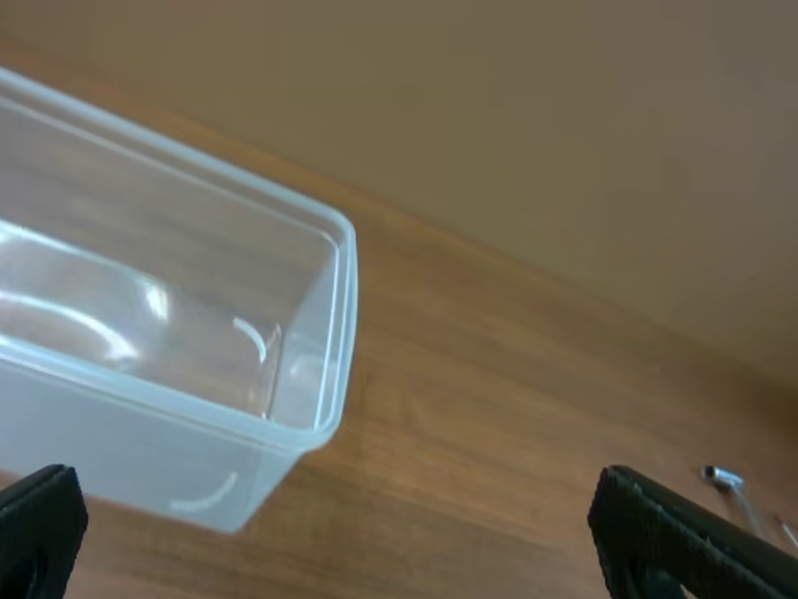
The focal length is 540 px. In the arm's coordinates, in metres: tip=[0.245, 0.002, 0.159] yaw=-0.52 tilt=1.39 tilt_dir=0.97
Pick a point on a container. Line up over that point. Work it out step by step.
Container: pixel (83, 290)
Spot straight below the gripper: below the image
Error right in the image ~ -0.102 m
Error up in the image ~ 0.220 m
Image right, in the arm's axes = (cos(yaw), sin(yaw)) = (cos(-0.52), sin(-0.52)) = (0.868, -0.497)
Image up, in the arm's axes = (-sin(yaw), cos(yaw)) = (0.497, 0.868)
Move = error right * image right + error up * image up = -0.102 * (0.868, -0.497) + 0.220 * (0.497, 0.868) = (0.021, 0.242) m
Goal = tip + move = (0.245, 0.002) + (0.021, 0.242) = (0.266, 0.244) m
Distance to move = sqrt(0.021**2 + 0.242**2) = 0.243 m
Lined up already (within 0.02 m)? 0.243 >= 0.02, so no
